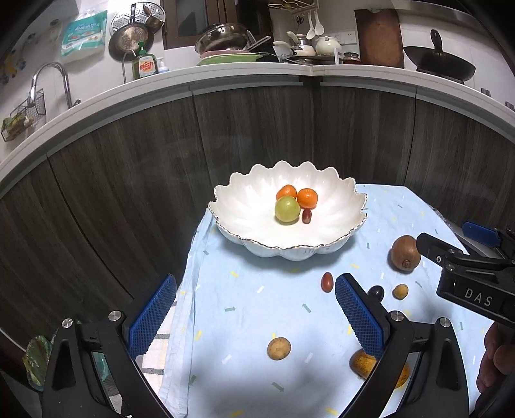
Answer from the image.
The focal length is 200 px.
Does the green fruit located at <286, 206> miss out on being the more distant of it and the kiwi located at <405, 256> from the lens? Format: JSON
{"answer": "no"}

Rebuilding this photo as paper cutout layers, should the dish soap bottle located at <140, 70> be placed behind the green fruit located at <286, 206>? Format: JSON
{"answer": "yes"}

Switching sharp focus from the dish soap bottle located at <140, 70> to the kiwi, should the focus distance move nearer or farther? Format: JSON
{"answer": "nearer"}

If the frame were rotated by two half-turns, where would the green fruit located at <286, 206> sit relative to the kiwi, left or right? Format: JSON
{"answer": "left"}

If the kiwi and the green fruit located at <286, 206> traded places, would the kiwi end up to the right or left of the green fruit located at <286, 206>? Format: JSON
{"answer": "left"}

